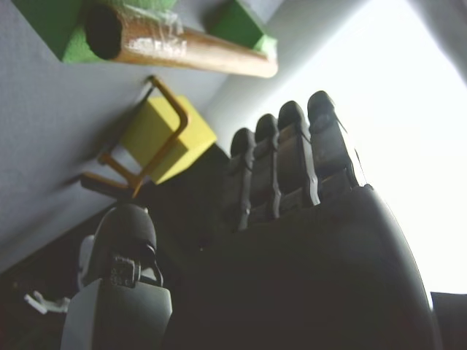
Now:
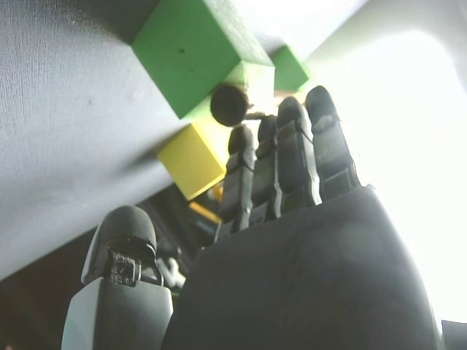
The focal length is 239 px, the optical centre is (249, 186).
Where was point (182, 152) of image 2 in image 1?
[142, 132]
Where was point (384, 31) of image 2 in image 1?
out of view
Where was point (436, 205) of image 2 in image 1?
[429, 170]
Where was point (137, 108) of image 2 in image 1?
[57, 74]
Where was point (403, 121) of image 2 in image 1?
[384, 81]
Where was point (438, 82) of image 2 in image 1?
[416, 33]
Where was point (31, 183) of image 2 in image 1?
out of view
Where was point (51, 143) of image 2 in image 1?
out of view
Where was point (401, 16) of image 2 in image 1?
out of view
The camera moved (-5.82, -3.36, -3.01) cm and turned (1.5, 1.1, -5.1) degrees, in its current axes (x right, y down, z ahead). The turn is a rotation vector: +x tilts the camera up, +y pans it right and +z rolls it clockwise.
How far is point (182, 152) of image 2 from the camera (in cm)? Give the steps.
Same point in image 1: (142, 132)
Lens distortion: small
Corrected for the turn = (142, 132) rotated by (-1.5, -1.1, 5.1) degrees = (142, 129)
Parallax in x = 142 − 182 = -40 px
Pixels from centre = 142 − 249 = -107 px
Depth = (focal length × move right − pixels from centre × move ahead) / parallax = (239 × (-5.82) − (-107) × (-3.01)) / (-40) = (-1390.98 − 322.07) / (-40) = -1713.05 / (-40) = 42.8 cm
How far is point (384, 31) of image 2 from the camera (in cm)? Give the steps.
Same point in image 1: out of view, so can't triangulate
Depth ≈ 46.1 cm
